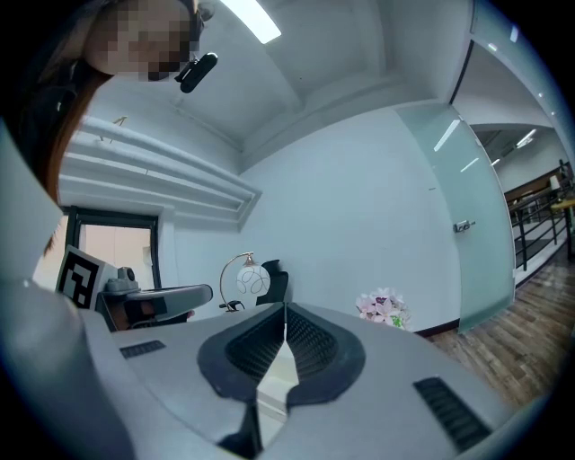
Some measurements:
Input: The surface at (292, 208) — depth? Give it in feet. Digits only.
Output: 5.0
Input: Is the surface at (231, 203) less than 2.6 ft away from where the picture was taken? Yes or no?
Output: No
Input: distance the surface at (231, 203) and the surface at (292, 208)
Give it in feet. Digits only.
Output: 3.1
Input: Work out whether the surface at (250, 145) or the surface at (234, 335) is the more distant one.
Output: surface at (250, 145)
